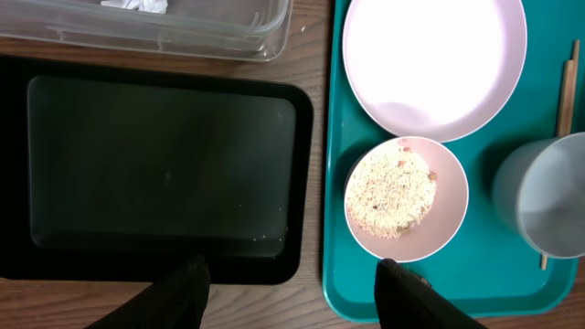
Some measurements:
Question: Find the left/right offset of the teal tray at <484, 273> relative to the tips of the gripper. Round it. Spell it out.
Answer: right twenty-three centimetres

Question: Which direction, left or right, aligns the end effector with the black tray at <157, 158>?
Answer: left

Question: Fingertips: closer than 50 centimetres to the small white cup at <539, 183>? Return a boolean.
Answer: true

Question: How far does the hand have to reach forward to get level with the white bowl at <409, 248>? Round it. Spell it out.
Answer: sixteen centimetres

